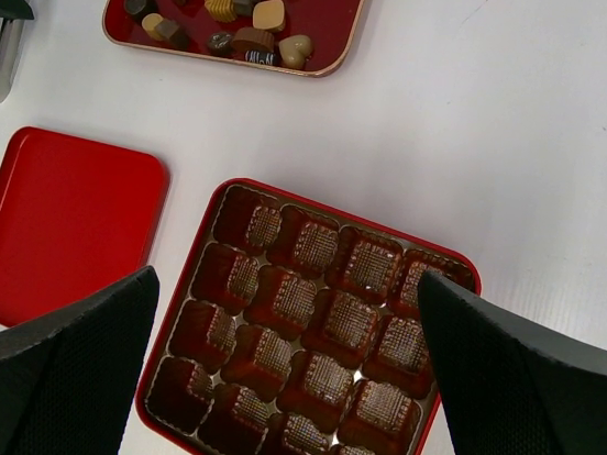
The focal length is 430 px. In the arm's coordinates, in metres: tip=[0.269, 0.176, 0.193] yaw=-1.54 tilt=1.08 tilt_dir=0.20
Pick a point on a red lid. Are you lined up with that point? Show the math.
Red lid: pixel (74, 212)
Where the gripper would land if it went straight down: (359, 293)
Error right in the image: about -0.262 m
Error up in the image: about 0.074 m
Image right, in the arm's axes = (cos(yaw), sin(yaw)) = (cos(-1.54), sin(-1.54)) = (0.031, -1.000)
Image up, in the arm's axes = (-sin(yaw), cos(yaw)) = (1.000, 0.031)
Move = error right * image right + error up * image up = -0.262 * (0.031, -1.000) + 0.074 * (1.000, 0.031) = (0.066, 0.264) m
Goal = tip + move = (0.269, 0.176) + (0.066, 0.264) = (0.335, 0.440) m
Length of the move = sqrt(0.066^2 + 0.264^2) = 0.272 m
Lined up (within 0.02 m)? 0.272 >= 0.02, so no
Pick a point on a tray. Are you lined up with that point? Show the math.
Tray: pixel (322, 11)
Where the gripper would land if it went straight down: (359, 293)
Error right in the image: about -0.025 m
Error up in the image: about 0.231 m
Image right, in the arm's axes = (cos(yaw), sin(yaw)) = (cos(-1.54), sin(-1.54)) = (0.031, -1.000)
Image up, in the arm's axes = (-sin(yaw), cos(yaw)) = (1.000, 0.031)
Move = error right * image right + error up * image up = -0.025 * (0.031, -1.000) + 0.231 * (1.000, 0.031) = (0.230, 0.032) m
Goal = tip + move = (0.269, 0.176) + (0.230, 0.032) = (0.499, 0.208) m
Length of the move = sqrt(0.230^2 + 0.032^2) = 0.232 m
Lined up (within 0.02 m)? 0.232 >= 0.02, so no
